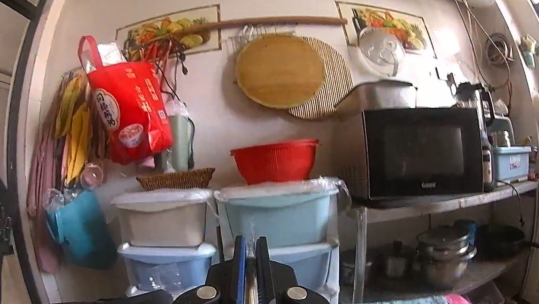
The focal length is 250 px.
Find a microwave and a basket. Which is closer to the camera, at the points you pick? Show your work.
Microwave: pixel (386, 152), depth ≈ 60.6 cm
Basket: pixel (291, 160), depth ≈ 68.2 cm
Compare the depths: 60.6 < 68.2
Closer: microwave
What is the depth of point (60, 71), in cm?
103.8
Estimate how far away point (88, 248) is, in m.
0.877
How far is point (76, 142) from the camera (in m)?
0.929
